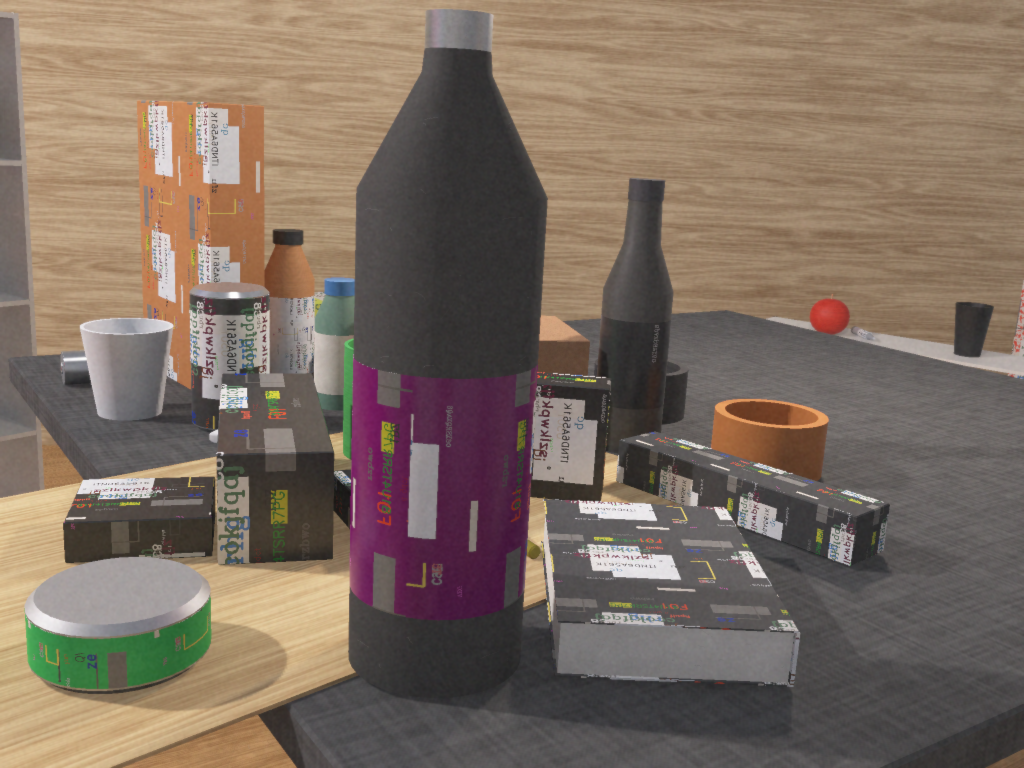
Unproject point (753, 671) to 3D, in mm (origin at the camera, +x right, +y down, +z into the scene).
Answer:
(120, 143, 522)

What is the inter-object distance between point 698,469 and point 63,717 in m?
0.453

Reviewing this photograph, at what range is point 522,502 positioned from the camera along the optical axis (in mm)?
498

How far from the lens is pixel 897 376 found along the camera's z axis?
50.02 inches

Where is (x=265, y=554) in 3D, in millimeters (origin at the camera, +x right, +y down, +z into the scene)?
(-149, 103, 632)

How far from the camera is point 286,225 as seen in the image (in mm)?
3162

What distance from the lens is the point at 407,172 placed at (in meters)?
0.446

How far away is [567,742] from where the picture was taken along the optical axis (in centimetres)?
46.8

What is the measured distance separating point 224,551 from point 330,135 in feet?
8.695

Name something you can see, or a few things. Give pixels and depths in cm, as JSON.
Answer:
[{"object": "box", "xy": [273, 471], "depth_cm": 62.1}]

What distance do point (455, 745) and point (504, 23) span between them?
2.896m

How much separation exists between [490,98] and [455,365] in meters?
0.118

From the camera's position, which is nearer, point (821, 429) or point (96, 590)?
point (96, 590)

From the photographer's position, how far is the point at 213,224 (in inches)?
37.47

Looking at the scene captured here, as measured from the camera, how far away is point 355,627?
50.9 cm

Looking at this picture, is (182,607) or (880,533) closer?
(182,607)

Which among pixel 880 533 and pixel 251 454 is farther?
pixel 880 533

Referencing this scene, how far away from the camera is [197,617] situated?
50.2 centimetres
